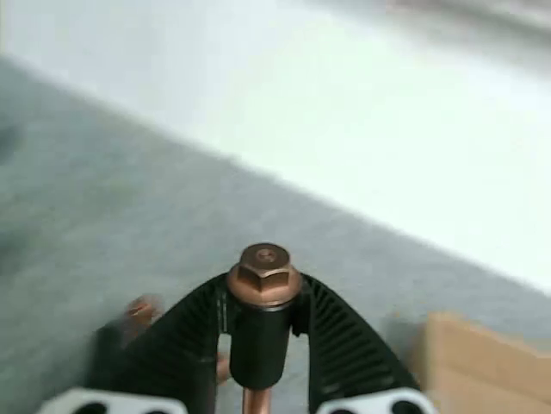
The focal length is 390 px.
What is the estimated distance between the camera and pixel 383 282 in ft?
1.232

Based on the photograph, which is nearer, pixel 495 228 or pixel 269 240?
pixel 269 240

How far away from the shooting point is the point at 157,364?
0.272 feet

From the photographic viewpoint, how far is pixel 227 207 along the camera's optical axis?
418 millimetres

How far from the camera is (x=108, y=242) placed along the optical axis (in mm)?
323

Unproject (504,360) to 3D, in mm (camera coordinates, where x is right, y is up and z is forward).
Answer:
(162, -113, 288)

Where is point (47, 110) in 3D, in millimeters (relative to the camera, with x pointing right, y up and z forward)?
(-307, 125, 504)

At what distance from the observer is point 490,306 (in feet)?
1.268

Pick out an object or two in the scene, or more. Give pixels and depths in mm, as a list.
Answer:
- sleeved bolt [261,338]: 116 mm

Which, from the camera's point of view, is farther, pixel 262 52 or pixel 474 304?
pixel 262 52

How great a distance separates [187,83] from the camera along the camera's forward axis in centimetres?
50.1

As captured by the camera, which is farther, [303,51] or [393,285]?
[303,51]

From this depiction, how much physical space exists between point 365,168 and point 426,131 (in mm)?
78

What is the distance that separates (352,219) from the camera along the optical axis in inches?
18.42

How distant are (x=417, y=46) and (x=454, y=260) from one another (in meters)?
0.237

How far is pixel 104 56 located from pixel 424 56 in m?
0.413

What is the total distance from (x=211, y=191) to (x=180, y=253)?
0.391 feet

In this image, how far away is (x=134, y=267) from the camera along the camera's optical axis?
0.306m
